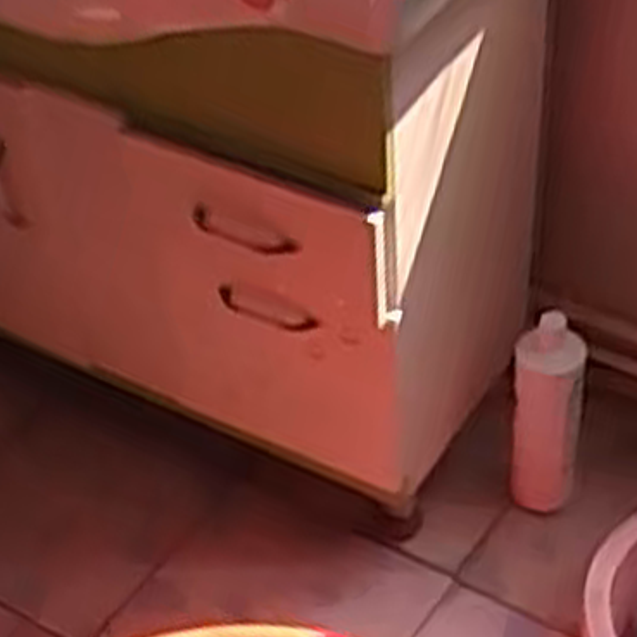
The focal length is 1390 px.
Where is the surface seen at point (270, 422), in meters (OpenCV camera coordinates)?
(-0.053, 0.114, 1.524)

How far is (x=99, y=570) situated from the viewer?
159.7 centimetres

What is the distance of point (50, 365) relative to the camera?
1.799 metres

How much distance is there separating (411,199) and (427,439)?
38.9cm

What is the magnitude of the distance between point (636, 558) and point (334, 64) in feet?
2.048

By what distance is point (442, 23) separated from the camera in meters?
1.315

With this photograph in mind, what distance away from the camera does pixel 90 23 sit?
116.0 cm

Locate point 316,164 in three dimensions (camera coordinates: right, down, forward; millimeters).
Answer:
(-2, -131, 1207)

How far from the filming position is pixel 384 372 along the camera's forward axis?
135.0 cm

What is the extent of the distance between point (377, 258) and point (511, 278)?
410 millimetres

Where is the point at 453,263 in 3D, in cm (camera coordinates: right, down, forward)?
(14.9, -6.0, 155.6)

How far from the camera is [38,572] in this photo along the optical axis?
5.251 ft

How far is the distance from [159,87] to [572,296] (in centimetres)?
65.3

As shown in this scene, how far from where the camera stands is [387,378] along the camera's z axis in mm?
1364

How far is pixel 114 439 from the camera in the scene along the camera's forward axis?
5.683 feet

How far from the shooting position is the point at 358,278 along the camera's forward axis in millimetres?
1286

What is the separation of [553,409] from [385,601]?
0.940 ft

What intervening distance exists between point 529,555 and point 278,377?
0.375m
